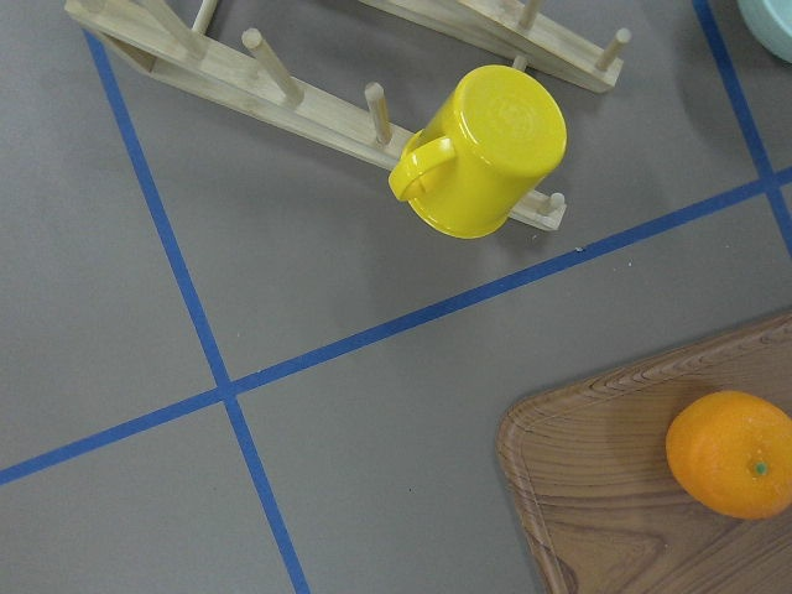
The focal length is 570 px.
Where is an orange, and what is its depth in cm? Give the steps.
Pixel: (730, 442)
Opposite edges: (728, 391), (728, 514)
Span in pixels = 514 − 391 = 123 px
Real span ≈ 7.1 cm
Depth = focal length × real span / span in pixels = 570 × 7.1 / 123 = 32.9 cm
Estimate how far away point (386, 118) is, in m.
0.303
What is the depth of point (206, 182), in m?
0.403
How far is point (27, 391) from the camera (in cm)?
41.0
